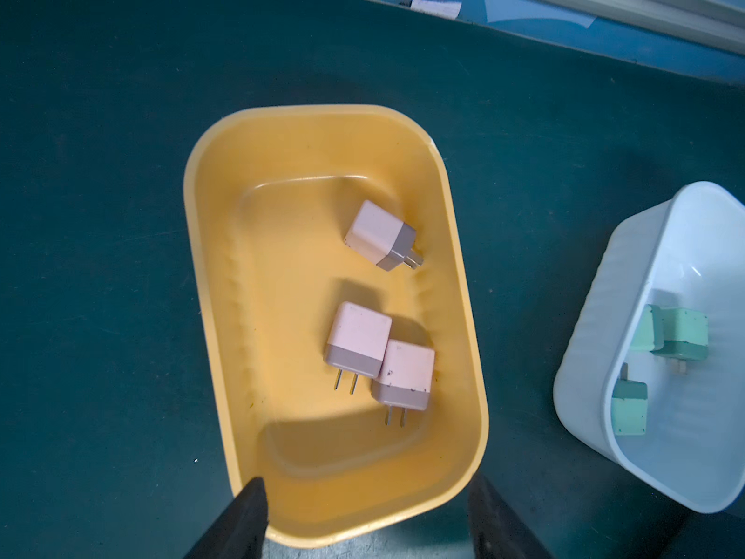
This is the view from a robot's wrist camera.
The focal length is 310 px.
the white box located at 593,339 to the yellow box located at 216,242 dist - 30.2 cm
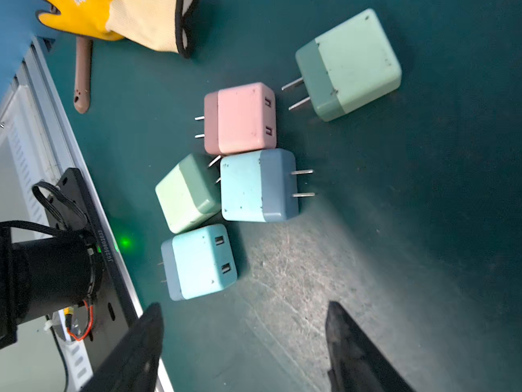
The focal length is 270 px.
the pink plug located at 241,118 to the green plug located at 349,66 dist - 7.0 cm
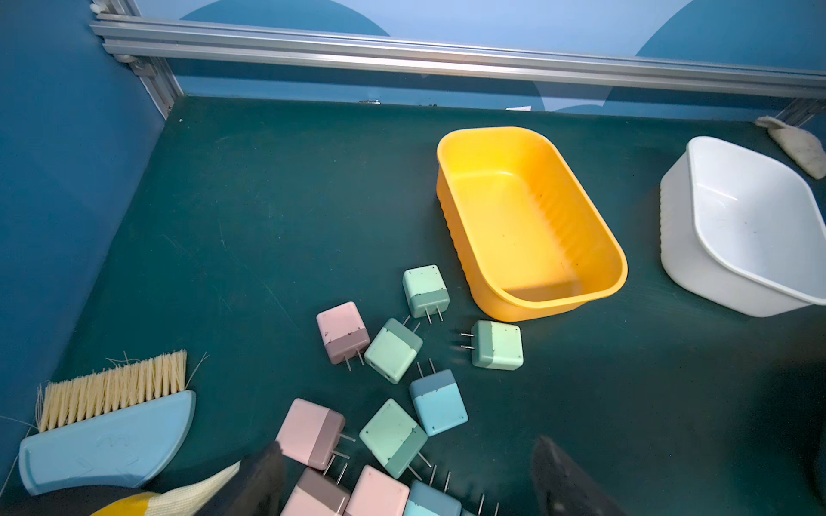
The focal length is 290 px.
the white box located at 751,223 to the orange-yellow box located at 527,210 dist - 34.2 cm
